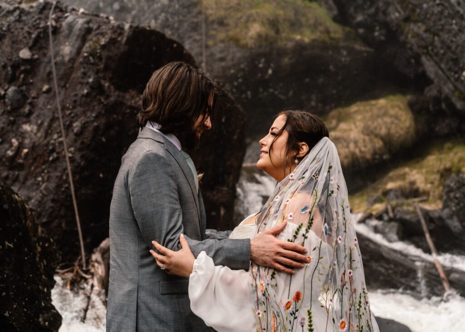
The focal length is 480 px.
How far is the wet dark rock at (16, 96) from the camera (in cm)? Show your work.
Endpoints: (14, 86), (14, 109)
Actual size ≈ 27.1 cm
Apparent size = 109 − 86 = 23 px
Depth = focal length × actual size / apparent size = 480 × 27.1 / 23 = 565.6 cm
